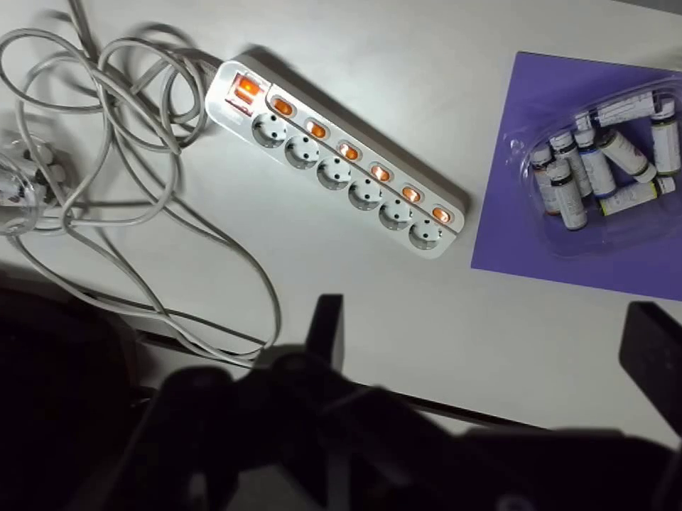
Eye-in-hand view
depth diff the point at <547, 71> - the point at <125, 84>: -10 centimetres
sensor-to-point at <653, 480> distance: 8 centimetres
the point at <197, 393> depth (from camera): 11 centimetres
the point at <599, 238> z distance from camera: 57 centimetres
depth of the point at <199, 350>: 81 centimetres
